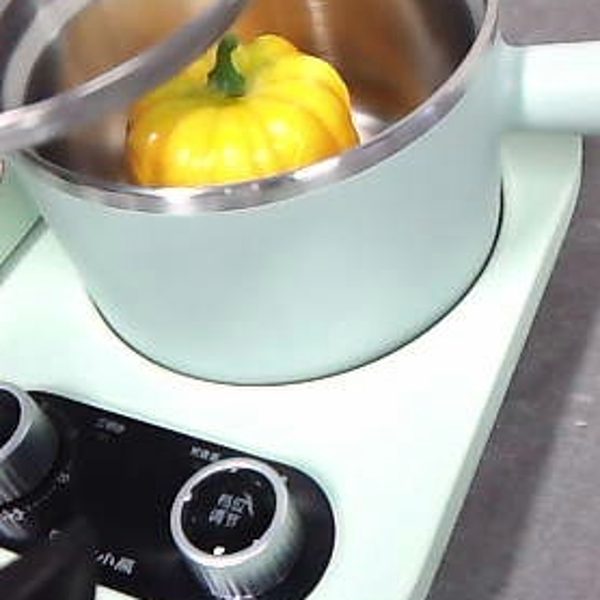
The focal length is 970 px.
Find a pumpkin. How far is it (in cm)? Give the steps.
Pixel: (238, 113)
Endpoints: (126, 131), (348, 86)
Apparent span = √((348 − 126)² + (131 − 86)²) = 227 px
Real span ≈ 7.5 cm
Distance from the camera = focal length × real span / apparent span = 970 × 7.5 / 227 = 32.0 cm
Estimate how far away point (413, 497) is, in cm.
27.8
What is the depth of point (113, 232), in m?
0.264
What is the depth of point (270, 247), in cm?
25.9
